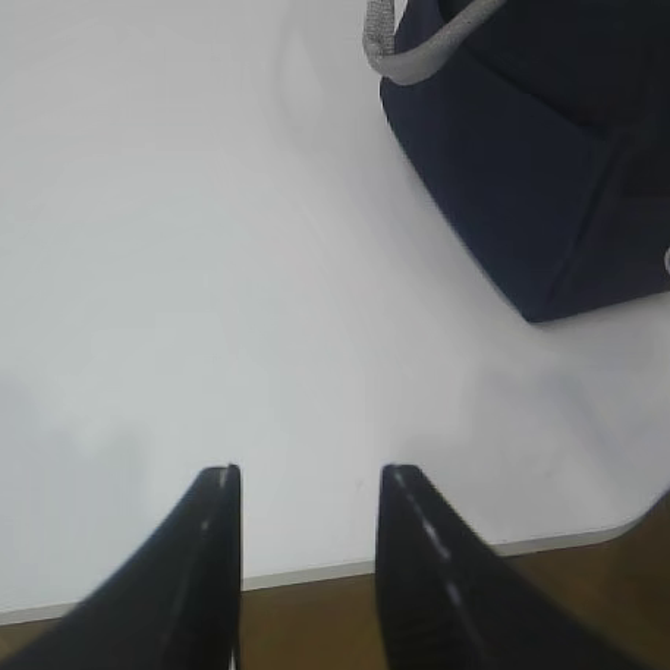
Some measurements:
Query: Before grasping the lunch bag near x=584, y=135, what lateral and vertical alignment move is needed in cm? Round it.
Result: Right: 12 centimetres, up: 4 centimetres
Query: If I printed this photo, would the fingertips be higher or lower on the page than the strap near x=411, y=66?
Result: Lower
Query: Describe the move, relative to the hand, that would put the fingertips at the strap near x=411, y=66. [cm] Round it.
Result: Right: 5 centimetres, up: 7 centimetres, forward: 28 centimetres
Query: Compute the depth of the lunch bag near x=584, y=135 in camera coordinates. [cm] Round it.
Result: 31 centimetres
